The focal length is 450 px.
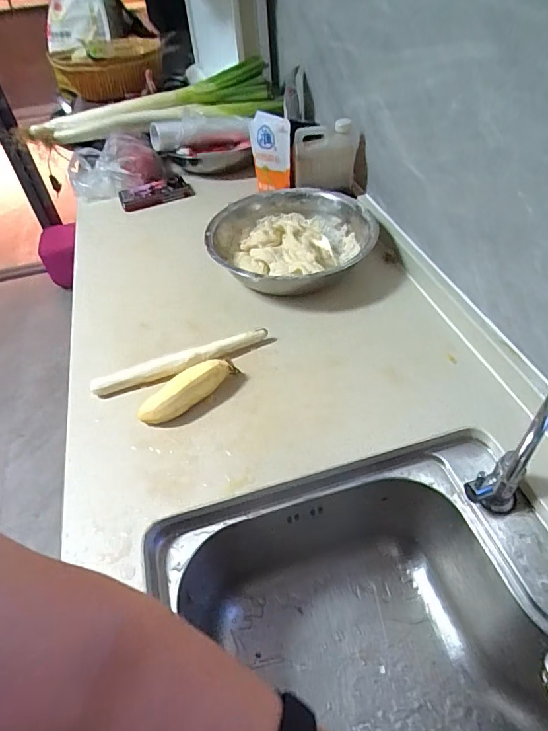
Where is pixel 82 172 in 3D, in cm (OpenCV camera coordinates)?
(-47.1, -47.5, 110.7)

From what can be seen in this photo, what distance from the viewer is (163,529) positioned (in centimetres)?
53.1

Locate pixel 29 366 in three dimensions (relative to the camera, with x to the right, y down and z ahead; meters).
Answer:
(-0.989, 0.004, 1.815)

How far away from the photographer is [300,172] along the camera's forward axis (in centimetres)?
90.2

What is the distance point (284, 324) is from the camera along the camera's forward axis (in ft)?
2.39

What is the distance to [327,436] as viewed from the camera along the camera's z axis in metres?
0.58

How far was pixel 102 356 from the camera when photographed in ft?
2.31

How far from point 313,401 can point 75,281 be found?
54.1 centimetres

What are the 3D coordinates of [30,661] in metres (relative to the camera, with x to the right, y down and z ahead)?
(-0.107, 0.130, 0.198)

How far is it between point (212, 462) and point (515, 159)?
1.687 feet

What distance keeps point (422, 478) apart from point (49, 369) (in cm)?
162.9

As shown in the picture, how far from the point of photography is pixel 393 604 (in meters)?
0.64

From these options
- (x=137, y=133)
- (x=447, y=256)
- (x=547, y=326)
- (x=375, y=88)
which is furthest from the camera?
(x=137, y=133)

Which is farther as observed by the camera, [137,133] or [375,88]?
[137,133]

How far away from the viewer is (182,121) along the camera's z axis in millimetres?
1065

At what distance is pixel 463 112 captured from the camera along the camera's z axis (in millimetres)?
586

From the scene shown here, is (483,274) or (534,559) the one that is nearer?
(534,559)

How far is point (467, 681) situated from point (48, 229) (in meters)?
2.27

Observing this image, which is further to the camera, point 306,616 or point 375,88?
point 375,88

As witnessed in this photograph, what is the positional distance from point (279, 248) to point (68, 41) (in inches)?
42.22

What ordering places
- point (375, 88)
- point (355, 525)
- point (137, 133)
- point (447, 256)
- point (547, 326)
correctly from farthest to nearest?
point (137, 133), point (375, 88), point (447, 256), point (355, 525), point (547, 326)

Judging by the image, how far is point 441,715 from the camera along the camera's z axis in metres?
0.56

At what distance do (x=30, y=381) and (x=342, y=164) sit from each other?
4.819ft
